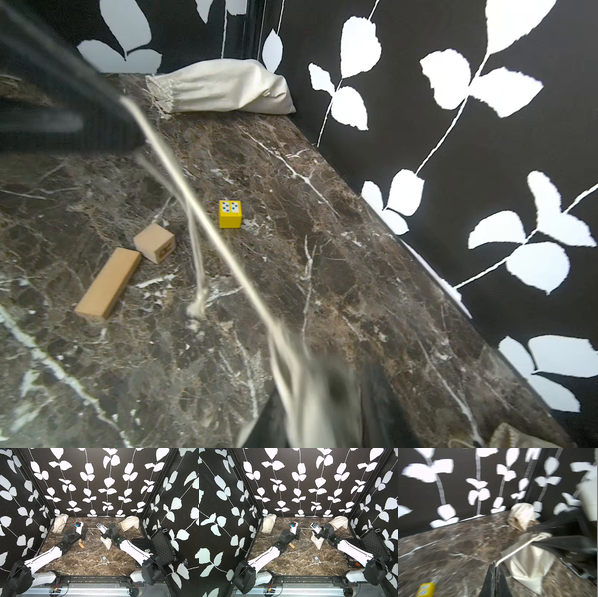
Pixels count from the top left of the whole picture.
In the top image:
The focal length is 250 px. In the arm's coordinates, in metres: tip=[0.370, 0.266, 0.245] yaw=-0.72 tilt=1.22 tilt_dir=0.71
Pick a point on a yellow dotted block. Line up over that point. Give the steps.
Yellow dotted block: at (230, 213)
Where the gripper would land: (244, 432)
Gap right in the picture ≈ -0.080 m
Gap up in the picture ≈ 0.233 m
Picture right, in the arm's axes = (cos(yaw), sin(yaw)) = (cos(-0.72), sin(-0.72)) = (0.752, -0.659)
Picture up, in the arm's axes = (-sin(yaw), cos(yaw)) = (0.659, 0.752)
Move = gap right × picture right + gap up × picture up = -0.080 × (0.752, -0.659) + 0.233 × (0.659, 0.752) = (0.093, 0.228) m
Goal = tip + move = (0.370, 0.266) + (0.093, 0.228) = (0.463, 0.494) m
Length of the move = √(0.093² + 0.228²) = 0.246 m
Lined up before moving (within 0.02 m)? 0.246 ≥ 0.02, so no
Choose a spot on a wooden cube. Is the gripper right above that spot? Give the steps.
Wooden cube: at (155, 242)
Where the gripper would land: (244, 432)
Gap right in the picture ≈ -0.149 m
Gap up in the picture ≈ 0.162 m
Picture right, in the arm's axes = (cos(yaw), sin(yaw)) = (cos(-0.72), sin(-0.72)) = (0.752, -0.659)
Picture up, in the arm's axes = (-sin(yaw), cos(yaw)) = (0.659, 0.752)
Move = gap right × picture right + gap up × picture up = -0.149 × (0.752, -0.659) + 0.162 × (0.659, 0.752) = (-0.005, 0.220) m
Goal = tip + move = (0.370, 0.266) + (-0.005, 0.220) = (0.365, 0.486) m
Length of the move = √((-0.005)² + 0.220²) = 0.220 m
Lined up (within 0.02 m)? 0.220 ≥ 0.02, so no
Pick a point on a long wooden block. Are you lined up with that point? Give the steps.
Long wooden block: at (108, 283)
Where the gripper would land: (244, 432)
Gap right in the picture ≈ -0.175 m
Gap up in the picture ≈ 0.114 m
Picture right, in the arm's axes = (cos(yaw), sin(yaw)) = (cos(-0.72), sin(-0.72)) = (0.752, -0.659)
Picture up, in the arm's axes = (-sin(yaw), cos(yaw)) = (0.659, 0.752)
Move = gap right × picture right + gap up × picture up = -0.175 × (0.752, -0.659) + 0.114 × (0.659, 0.752) = (-0.056, 0.201) m
Goal = tip + move = (0.370, 0.266) + (-0.056, 0.201) = (0.314, 0.467) m
Length of the move = √((-0.056)² + 0.201²) = 0.209 m
Lined up (within 0.02 m)? 0.209 ≥ 0.02, so no
